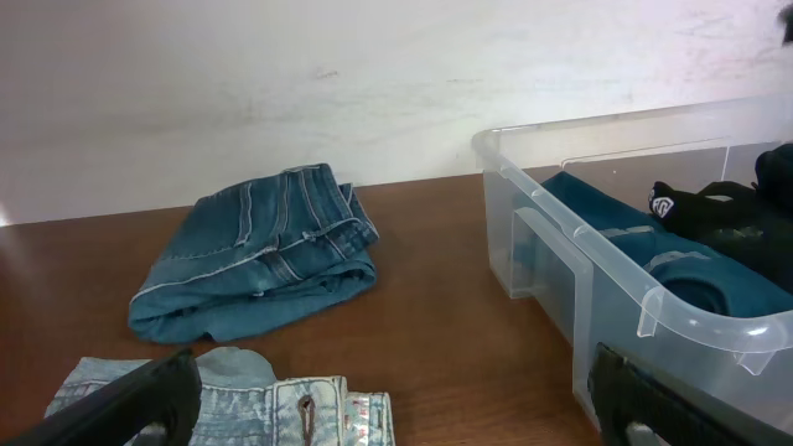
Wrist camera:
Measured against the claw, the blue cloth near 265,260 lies left.
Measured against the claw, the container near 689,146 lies right.
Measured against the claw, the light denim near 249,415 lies left.
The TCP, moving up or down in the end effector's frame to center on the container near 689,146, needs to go 0.037 m down.
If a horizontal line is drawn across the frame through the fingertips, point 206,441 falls below it.
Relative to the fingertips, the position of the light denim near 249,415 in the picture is lower.
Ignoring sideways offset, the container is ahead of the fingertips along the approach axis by 0.332 m.
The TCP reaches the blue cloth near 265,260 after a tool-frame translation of 0.122 m left, 0.122 m down and 0.247 m forward.
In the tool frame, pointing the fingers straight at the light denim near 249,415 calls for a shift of 0.090 m left and 0.140 m down.
